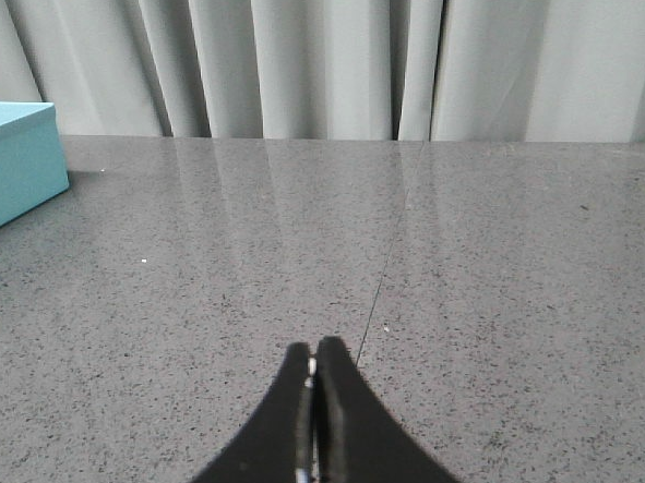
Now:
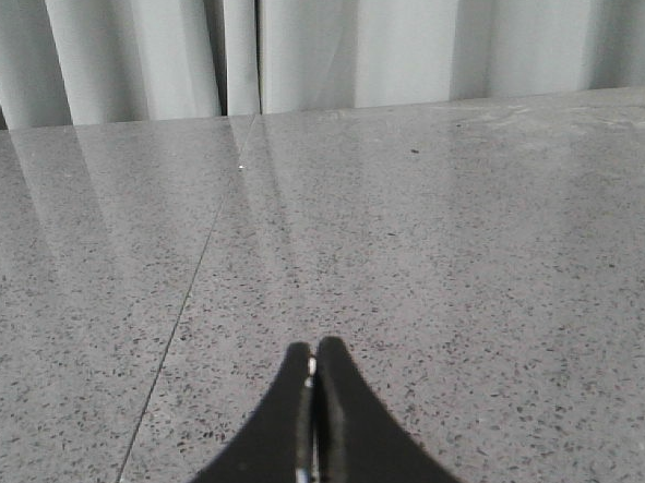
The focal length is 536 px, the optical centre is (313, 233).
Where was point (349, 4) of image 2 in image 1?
[534, 41]
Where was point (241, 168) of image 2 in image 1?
[410, 207]
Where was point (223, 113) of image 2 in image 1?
[394, 138]
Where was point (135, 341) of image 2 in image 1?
hidden
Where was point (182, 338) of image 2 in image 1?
hidden
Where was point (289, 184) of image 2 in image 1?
[454, 232]
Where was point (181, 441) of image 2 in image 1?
hidden
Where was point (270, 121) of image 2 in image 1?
[438, 151]
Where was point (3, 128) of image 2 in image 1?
[208, 136]
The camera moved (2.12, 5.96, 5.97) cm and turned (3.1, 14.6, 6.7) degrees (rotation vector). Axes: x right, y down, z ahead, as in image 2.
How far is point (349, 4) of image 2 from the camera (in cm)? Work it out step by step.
Same point in image 1: (534, 41)
Lens distortion: small
Corrected for the turn = (534, 41) rotated by (-3.1, -14.6, -6.7) degrees = (364, 69)
Disparity in y = 69 - 4 = 65 px
Pixels from centre = 69 - 233 = -164 px
Depth = (focal length * move down - pixels from centre * move ahead) / disparity = (536 * 5.96 - (-164) * 5.97) / 65 = (3194.56 - (-979.08)) / 65 = 4173.64 / 65 = 64.2 cm
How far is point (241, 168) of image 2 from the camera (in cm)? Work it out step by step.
Same point in image 1: (410, 207)
Lens distortion: small
Corrected for the turn = (410, 207) rotated by (-3.1, -14.6, -6.7) degrees = (271, 233)
Disparity in y = 233 - 168 = 65 px
Pixels from centre = 233 - 233 = 0 px
Depth = (focal length * move down - pixels from centre * move ahead) / disparity = (536 * 5.96 - 0 * 5.97) / 65 = (3194.56 - 0) / 65 = 3194.56 / 65 = 49.1 cm
